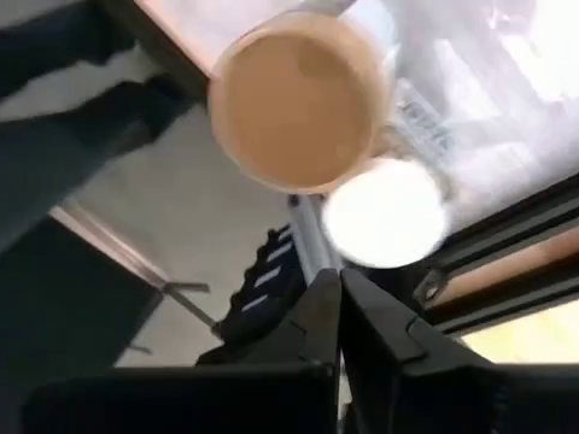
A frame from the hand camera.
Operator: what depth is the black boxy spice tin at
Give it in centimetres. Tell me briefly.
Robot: I can't see the black boxy spice tin here.
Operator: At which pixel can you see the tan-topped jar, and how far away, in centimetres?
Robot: (300, 103), 12.9cm
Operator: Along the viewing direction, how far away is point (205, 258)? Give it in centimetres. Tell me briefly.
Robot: The estimated depth of point (205, 258) from the camera is 152.6cm.
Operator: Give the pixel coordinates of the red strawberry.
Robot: I don't see a red strawberry.
